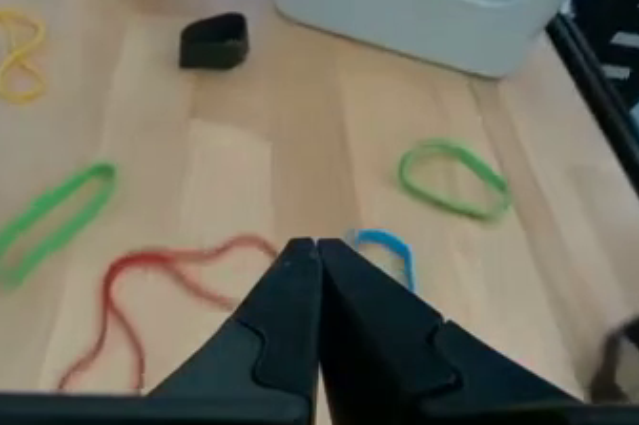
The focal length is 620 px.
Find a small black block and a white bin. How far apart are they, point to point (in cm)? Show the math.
Small black block: pixel (218, 35), depth ≈ 38.1 cm
White bin: pixel (458, 8), depth ≈ 39.8 cm
Difference in the image plane ≈ 15.6 cm
Depth difference = 39.8 − 38.1 = 1.7 cm
Straight-line distance = √(difference in the image plane² + depth difference²) = √(15.6² + 1.7²) = 15.7 cm
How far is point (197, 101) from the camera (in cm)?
36.5
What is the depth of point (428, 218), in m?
0.334
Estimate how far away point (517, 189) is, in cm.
36.4
